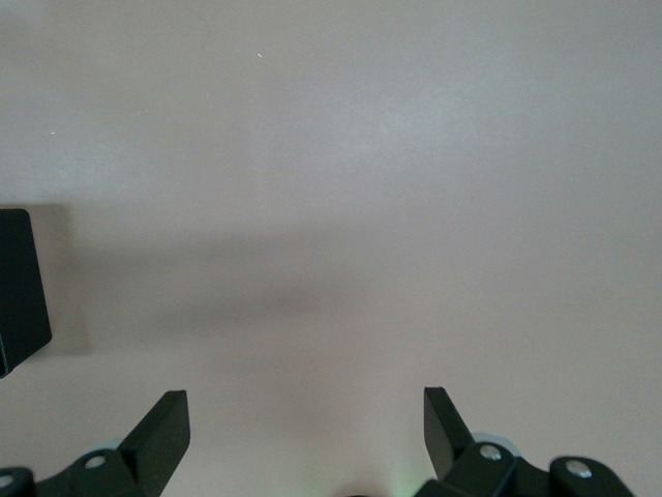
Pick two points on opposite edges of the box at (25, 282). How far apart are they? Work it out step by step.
True size ≈ 22.4 cm
Opposite edges: (25, 211), (25, 359)
Size in pixels = 359 - 211 = 148 px
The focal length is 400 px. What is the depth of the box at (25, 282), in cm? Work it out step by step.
Depth = focal length * true size / size in pixels = 400 * 22.4 / 148 = 60.5 cm
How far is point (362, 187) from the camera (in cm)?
59.8
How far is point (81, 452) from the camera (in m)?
0.713
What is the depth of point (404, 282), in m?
0.624
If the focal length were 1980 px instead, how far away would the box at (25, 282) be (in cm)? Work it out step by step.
Depth = focal length * true size / size in pixels = 1980 * 22.4 / 148 = 299.7 cm
